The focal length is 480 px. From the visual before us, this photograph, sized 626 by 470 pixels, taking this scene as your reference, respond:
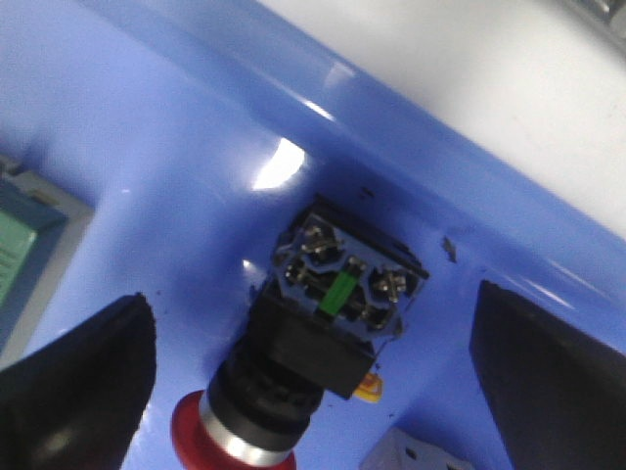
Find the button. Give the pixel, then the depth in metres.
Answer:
[293,362], 0.130 metres

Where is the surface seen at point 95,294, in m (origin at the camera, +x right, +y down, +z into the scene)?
(-0.073, 0.027, 0.160)

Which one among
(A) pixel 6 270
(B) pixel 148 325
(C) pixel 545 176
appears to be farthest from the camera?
(C) pixel 545 176

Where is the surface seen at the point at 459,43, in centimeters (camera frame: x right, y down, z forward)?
(4.2, -4.9, 13.9)

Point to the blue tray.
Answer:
[196,166]

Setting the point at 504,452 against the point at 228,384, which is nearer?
the point at 228,384

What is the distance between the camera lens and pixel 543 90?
0.144 meters

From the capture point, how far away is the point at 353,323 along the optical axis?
0.128 meters

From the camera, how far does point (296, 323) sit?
0.421ft

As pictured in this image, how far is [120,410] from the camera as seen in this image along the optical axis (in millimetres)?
94

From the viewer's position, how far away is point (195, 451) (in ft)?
0.409

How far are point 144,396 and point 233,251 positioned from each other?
0.059m

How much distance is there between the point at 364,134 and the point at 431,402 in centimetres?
9.5

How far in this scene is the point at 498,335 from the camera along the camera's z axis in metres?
0.106

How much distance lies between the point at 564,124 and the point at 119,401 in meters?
0.140

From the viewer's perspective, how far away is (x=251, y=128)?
14.7 centimetres

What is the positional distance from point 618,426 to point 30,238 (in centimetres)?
13.3

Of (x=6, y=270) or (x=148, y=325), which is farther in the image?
(x=6, y=270)

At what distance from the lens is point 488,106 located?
5.66 inches
